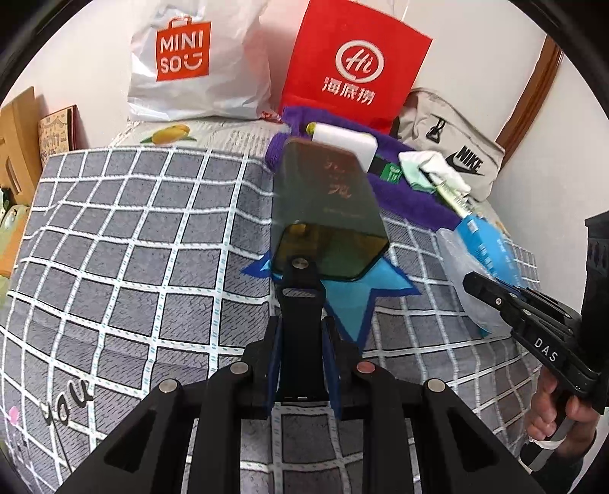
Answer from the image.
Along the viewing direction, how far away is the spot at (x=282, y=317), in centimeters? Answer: 12.3
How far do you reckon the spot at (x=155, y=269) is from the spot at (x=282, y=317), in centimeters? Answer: 10.9
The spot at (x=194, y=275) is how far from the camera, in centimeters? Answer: 16.0
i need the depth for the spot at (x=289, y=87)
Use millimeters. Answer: 332
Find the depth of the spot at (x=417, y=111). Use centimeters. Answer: 37.3
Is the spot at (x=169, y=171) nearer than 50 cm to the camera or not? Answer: yep
